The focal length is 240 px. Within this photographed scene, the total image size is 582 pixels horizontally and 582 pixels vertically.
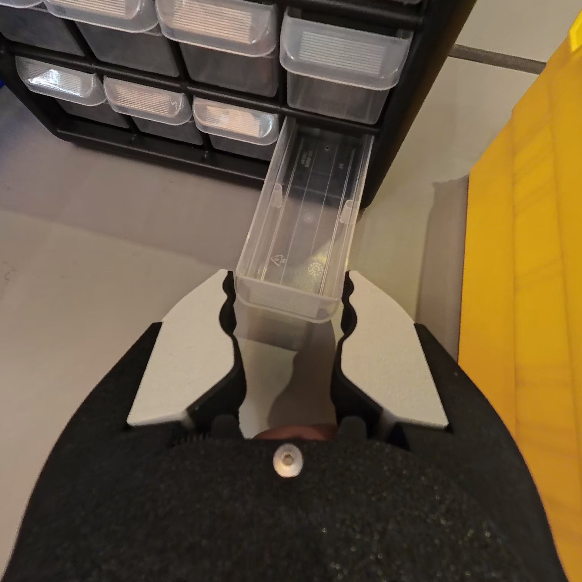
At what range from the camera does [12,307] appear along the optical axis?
0.545ft

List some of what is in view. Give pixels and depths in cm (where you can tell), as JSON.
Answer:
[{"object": "clear drawer", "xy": [302, 226]}, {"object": "black cabinet", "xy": [403, 130], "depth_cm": 12.8}, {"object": "yellow bin", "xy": [519, 252], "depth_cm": 12.9}]

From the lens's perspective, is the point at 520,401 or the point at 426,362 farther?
the point at 520,401

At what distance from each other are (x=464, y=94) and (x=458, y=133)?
0.057 metres

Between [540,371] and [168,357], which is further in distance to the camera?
[540,371]

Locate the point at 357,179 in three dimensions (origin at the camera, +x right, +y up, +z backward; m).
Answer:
(0.040, 0.067, -0.147)

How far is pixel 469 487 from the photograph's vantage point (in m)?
0.049

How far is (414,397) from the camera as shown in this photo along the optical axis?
6.5cm

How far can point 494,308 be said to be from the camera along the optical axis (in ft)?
0.456

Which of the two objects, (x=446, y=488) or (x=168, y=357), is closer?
(x=446, y=488)

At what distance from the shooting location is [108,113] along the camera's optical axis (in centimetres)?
18.2

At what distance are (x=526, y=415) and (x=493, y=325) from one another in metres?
0.050

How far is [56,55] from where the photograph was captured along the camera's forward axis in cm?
14.9

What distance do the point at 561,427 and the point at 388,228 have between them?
14.9 cm

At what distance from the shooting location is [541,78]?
0.481ft

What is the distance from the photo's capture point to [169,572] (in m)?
0.037

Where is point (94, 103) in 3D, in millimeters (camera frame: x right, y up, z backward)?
(-132, 125, -163)

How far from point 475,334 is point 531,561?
13.4 cm
